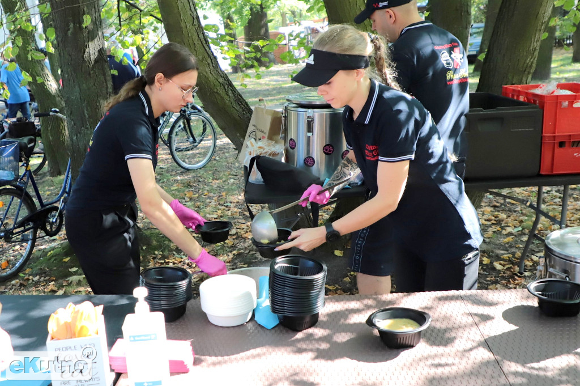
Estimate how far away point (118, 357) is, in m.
1.535
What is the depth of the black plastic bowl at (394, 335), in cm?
164.2
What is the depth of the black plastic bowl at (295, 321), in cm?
174.3
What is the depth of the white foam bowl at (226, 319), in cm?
179.3
